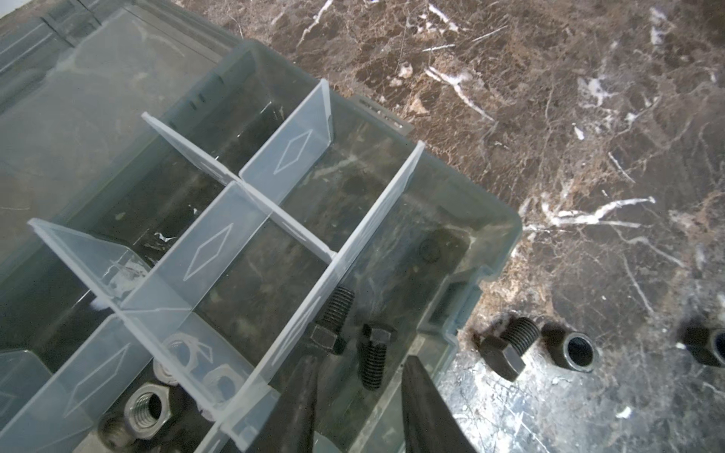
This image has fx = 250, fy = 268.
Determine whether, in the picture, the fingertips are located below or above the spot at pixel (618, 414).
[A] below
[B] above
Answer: [B] above
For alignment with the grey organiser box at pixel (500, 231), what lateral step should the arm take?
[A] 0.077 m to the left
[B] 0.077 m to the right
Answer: [B] 0.077 m to the right
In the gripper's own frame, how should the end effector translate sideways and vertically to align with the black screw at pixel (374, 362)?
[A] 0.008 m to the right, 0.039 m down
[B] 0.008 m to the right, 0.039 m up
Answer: [A] 0.008 m to the right, 0.039 m down
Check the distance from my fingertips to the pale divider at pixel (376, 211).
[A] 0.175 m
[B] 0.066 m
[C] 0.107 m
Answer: [B] 0.066 m
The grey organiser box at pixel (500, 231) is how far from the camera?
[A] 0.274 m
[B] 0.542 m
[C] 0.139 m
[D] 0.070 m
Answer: [C] 0.139 m
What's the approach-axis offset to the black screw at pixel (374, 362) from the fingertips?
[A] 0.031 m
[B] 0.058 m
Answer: [A] 0.031 m
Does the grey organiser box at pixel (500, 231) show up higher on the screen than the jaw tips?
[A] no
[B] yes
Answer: [B] yes
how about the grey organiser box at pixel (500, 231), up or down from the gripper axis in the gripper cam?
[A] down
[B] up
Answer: [B] up
